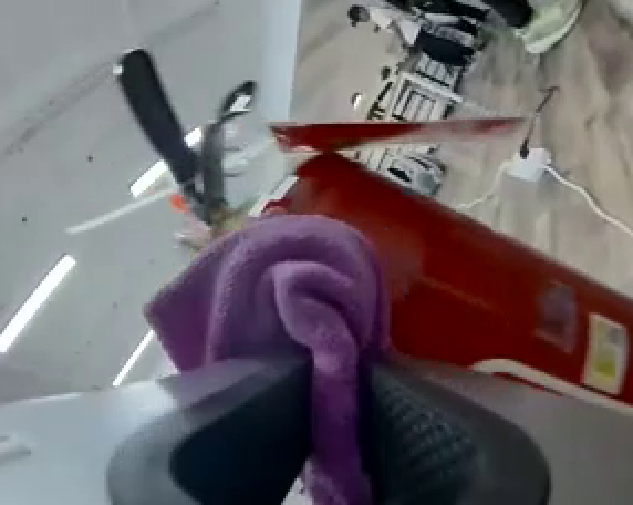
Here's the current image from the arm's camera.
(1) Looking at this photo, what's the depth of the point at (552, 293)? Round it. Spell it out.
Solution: Fourteen centimetres
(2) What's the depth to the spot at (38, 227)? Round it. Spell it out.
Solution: Three hundred thirty-four centimetres
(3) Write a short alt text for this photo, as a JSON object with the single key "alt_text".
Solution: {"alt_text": "A gripper holds a purple cloth near a large red object, with a wood-look floor in the background."}
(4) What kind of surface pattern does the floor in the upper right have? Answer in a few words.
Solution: Wood-grain pattern
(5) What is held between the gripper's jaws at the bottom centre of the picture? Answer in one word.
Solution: Cloth
